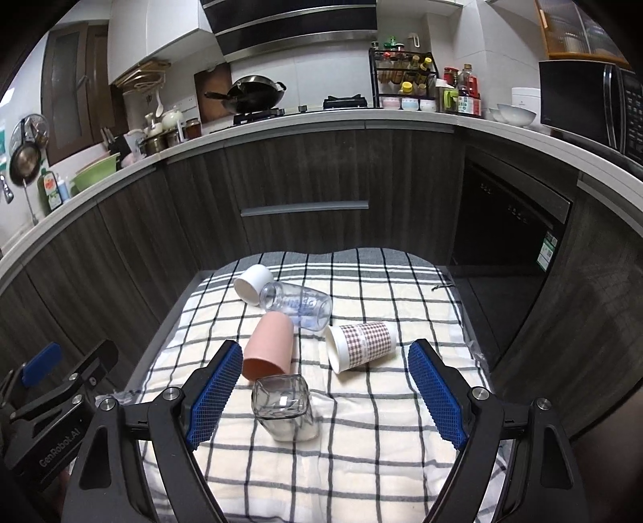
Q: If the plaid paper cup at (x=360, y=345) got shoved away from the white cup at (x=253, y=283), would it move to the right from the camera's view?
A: yes
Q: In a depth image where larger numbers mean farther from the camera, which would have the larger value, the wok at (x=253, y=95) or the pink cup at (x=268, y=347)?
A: the wok
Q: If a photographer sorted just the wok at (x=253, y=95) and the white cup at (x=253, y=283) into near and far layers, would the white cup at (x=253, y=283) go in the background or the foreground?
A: the foreground
